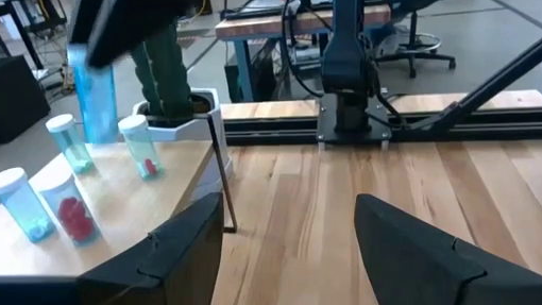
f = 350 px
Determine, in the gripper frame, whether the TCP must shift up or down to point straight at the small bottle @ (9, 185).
To aim directly at the small bottle @ (9, 185), the end effector must shift, in its own frame, down.
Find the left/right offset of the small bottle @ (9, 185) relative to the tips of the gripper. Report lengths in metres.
For the small bottle @ (9, 185): 0.208 metres to the left.
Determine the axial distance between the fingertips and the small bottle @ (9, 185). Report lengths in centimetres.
Around 14.1 centimetres forward.
